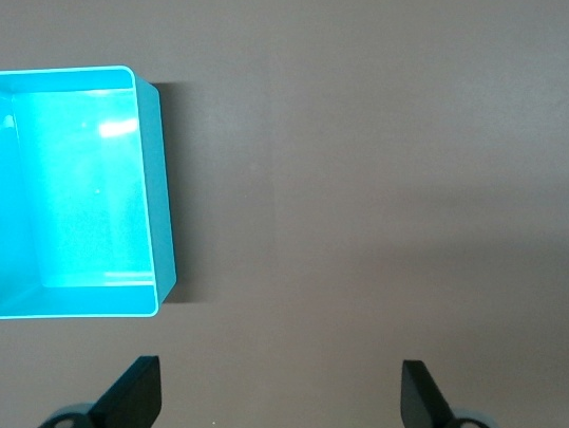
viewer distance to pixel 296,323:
64.7 cm.
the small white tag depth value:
Not in view.
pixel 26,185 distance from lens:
64.7 cm.
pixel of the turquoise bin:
160,181
